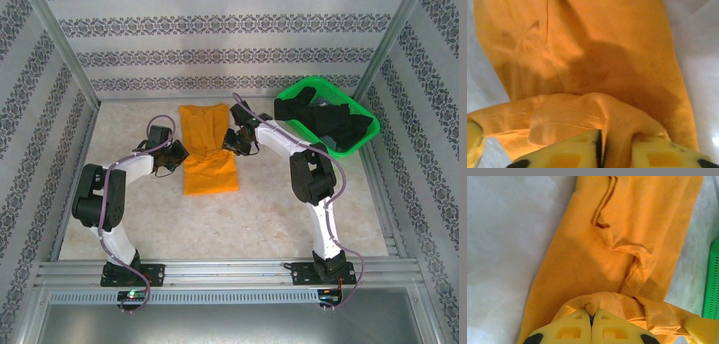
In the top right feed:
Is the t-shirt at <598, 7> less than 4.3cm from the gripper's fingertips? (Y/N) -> N.
